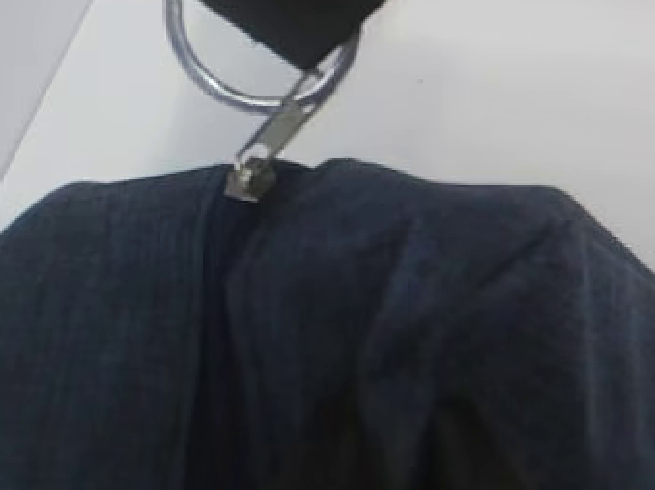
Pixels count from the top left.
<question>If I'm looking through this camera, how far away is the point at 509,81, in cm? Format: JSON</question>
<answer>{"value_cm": 33.7}</answer>
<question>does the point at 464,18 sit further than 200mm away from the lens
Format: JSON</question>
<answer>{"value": true}</answer>
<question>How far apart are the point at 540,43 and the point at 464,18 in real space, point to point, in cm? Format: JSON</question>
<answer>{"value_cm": 3.3}</answer>
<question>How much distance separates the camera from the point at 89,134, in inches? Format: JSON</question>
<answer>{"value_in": 16.5}</answer>
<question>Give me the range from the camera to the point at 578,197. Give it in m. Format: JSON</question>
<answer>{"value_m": 0.312}</answer>
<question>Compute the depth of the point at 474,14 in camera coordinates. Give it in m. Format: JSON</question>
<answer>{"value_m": 0.352}</answer>
